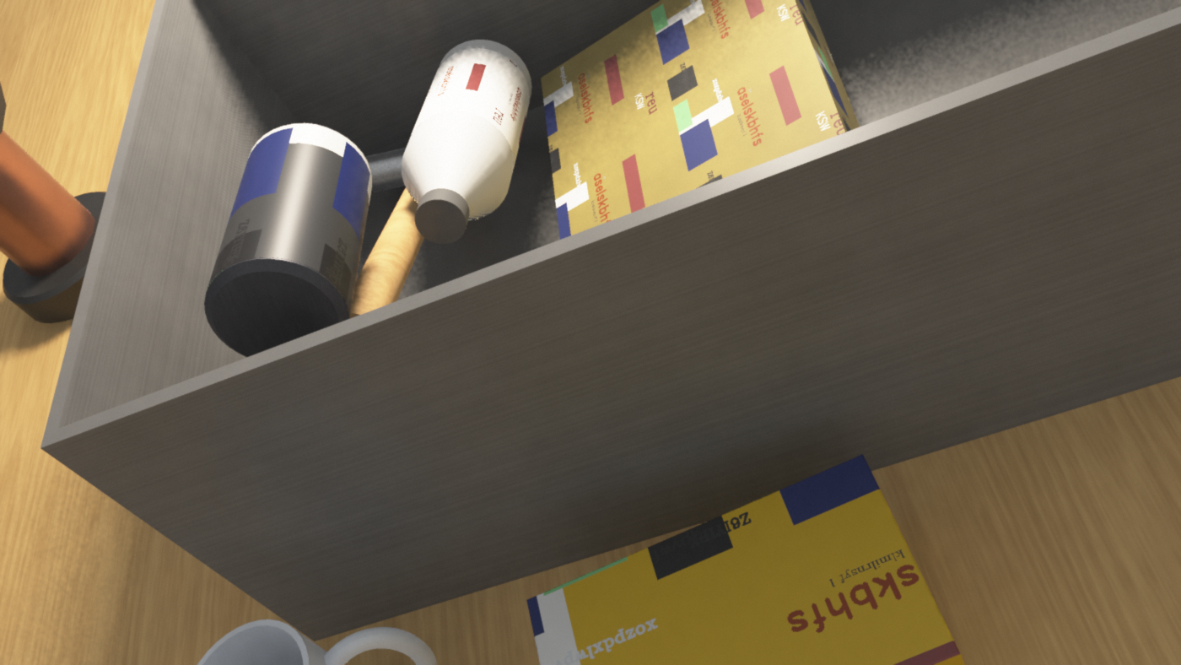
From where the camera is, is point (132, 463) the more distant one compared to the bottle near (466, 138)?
no
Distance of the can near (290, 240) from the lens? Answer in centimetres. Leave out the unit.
54
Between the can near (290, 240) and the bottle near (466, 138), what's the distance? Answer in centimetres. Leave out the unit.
19
